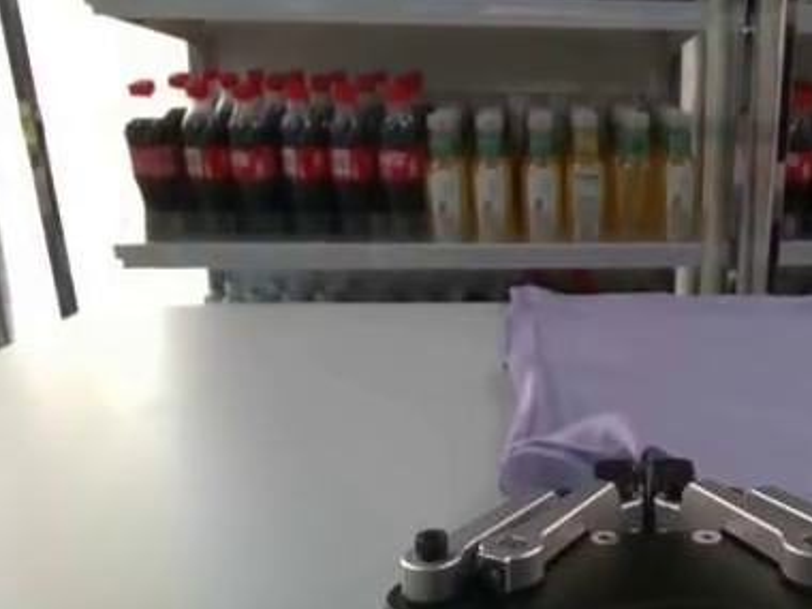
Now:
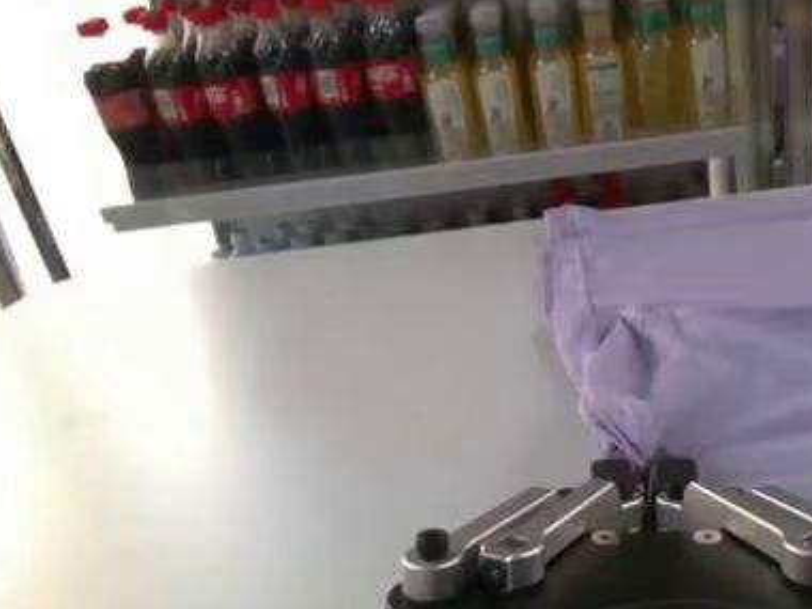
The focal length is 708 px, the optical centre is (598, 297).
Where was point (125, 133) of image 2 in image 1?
[151, 182]
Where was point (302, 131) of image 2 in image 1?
[312, 199]
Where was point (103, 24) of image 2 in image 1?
[151, 86]
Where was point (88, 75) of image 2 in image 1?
[129, 128]
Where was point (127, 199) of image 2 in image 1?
[140, 239]
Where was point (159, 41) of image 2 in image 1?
[198, 106]
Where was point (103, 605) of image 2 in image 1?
[152, 532]
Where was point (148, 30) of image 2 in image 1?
[190, 96]
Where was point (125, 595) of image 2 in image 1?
[168, 527]
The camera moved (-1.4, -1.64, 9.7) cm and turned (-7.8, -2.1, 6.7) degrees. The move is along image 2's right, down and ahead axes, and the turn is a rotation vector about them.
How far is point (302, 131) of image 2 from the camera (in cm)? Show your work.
In image 1: (312, 199)
Lens distortion: small
Corrected for the turn = (312, 199) rotated by (7.8, 2.1, -6.7) degrees = (320, 134)
Shift in x = 320 - 302 = 18 px
Pixels from centre = 320 - 598 = -278 px
Depth = (focal length * move right - pixels from centre * move ahead) / shift = (708 * (-1.4) - (-278) * 9.7) / 18 = (-991.2 - (-2696.6)) / 18 = 1705.4 / 18 = 94.7 cm
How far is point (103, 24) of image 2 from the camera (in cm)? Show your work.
In image 1: (151, 86)
Lens distortion: small
Corrected for the turn = (151, 86) rotated by (7.8, 2.1, -6.7) degrees = (140, 37)
Shift in x = 140 - 103 = 37 px
Pixels from centre = 140 - 598 = -458 px
Depth = (focal length * move right - pixels from centre * move ahead) / shift = (708 * (-1.4) - (-458) * 9.7) / 37 = (-991.2 - (-4442.6)) / 37 = 3451.4 / 37 = 93.3 cm
